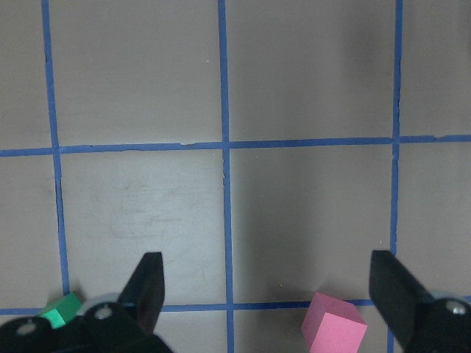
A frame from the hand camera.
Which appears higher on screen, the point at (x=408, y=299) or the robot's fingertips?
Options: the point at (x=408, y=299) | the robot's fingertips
the robot's fingertips
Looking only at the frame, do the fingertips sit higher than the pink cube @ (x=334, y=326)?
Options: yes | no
yes
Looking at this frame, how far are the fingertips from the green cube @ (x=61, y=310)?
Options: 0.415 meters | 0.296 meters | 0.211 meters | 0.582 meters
0.415 meters
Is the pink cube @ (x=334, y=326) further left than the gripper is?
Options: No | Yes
No
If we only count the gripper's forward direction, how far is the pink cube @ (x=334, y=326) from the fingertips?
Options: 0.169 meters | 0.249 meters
0.249 meters
